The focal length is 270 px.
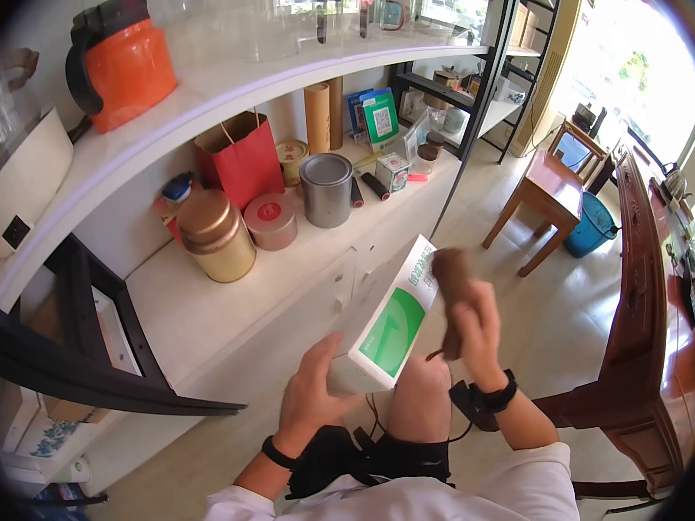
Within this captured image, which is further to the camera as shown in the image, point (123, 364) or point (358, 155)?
point (358, 155)

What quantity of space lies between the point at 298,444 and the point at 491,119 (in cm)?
164.3

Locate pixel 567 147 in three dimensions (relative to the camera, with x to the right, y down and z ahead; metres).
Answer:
(1.343, -0.681, 1.093)

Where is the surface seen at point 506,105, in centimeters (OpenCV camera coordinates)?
(89.9, -86.2, 111.5)

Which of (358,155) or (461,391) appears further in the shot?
(358,155)

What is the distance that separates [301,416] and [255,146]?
445 millimetres

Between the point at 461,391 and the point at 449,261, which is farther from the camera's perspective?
the point at 461,391

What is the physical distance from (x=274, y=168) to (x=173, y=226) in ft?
0.772

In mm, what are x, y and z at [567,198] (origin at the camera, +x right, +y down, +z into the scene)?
(1251, -344, 1097)

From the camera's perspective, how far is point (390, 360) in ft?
0.968

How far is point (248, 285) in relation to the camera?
0.473 m

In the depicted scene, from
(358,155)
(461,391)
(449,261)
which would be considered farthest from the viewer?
(358,155)

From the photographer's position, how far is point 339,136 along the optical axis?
664 millimetres

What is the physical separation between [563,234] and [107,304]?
56.58 inches

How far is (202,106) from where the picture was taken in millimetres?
163

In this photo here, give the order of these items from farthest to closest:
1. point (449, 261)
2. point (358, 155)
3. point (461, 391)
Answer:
point (358, 155), point (461, 391), point (449, 261)

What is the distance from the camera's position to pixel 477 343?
0.284 meters

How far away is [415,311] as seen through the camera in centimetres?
34.3

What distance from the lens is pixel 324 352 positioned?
318 millimetres

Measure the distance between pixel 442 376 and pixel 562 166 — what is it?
4.047 feet

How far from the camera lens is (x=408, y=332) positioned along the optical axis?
1.067 ft

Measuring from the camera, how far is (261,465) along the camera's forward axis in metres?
0.303

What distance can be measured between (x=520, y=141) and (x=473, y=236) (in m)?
0.947
